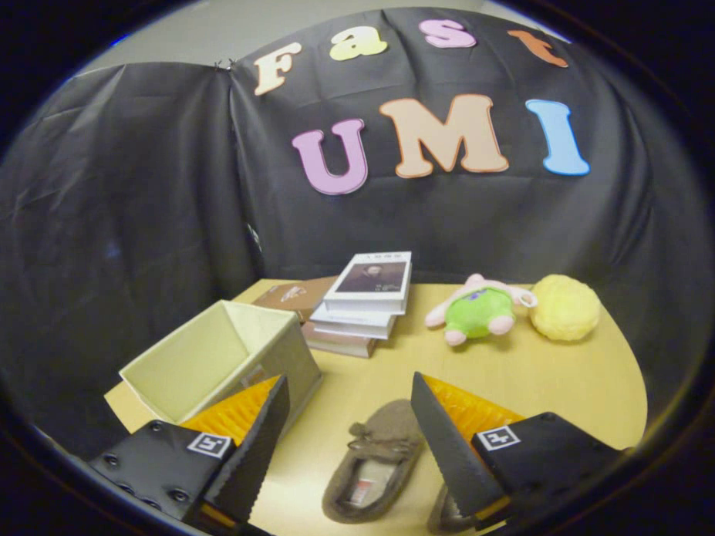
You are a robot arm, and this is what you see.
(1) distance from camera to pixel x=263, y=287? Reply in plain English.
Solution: Looking through the camera, pixel x=263, y=287 is about 0.931m away.
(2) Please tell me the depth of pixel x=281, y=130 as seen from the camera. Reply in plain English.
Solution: Measured from the camera, pixel x=281, y=130 is 0.905m away.
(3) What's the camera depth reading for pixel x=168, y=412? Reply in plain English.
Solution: The range from the camera to pixel x=168, y=412 is 0.286m.
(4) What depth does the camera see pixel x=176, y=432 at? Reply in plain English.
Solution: Along the camera's viewing axis, pixel x=176, y=432 is 0.055m out.
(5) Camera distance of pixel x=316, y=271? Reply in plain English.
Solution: The range from the camera to pixel x=316, y=271 is 1.127m.
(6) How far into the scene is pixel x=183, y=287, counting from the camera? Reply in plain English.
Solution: Pixel x=183, y=287 is at a depth of 0.768m.
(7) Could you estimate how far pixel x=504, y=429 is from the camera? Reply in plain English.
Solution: Seen from the camera, pixel x=504, y=429 lies at a depth of 0.063m.
